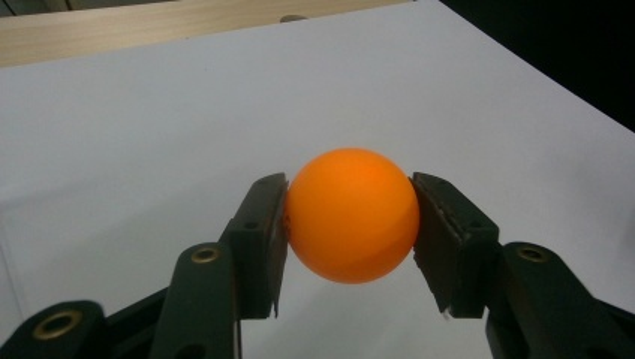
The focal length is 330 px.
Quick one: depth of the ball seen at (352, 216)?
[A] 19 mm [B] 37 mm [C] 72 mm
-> [C]
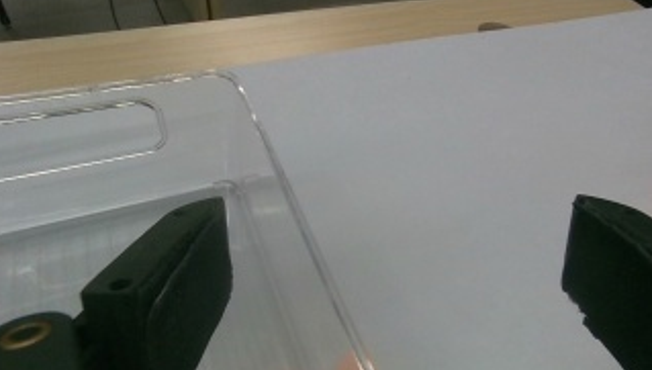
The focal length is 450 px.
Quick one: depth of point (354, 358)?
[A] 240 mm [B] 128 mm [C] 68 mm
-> [B]
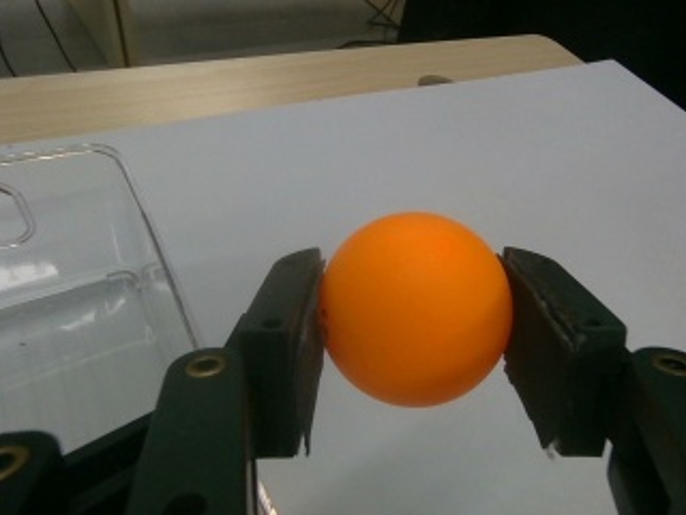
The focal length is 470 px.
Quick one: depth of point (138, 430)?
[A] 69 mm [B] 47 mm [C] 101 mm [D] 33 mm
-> [A]
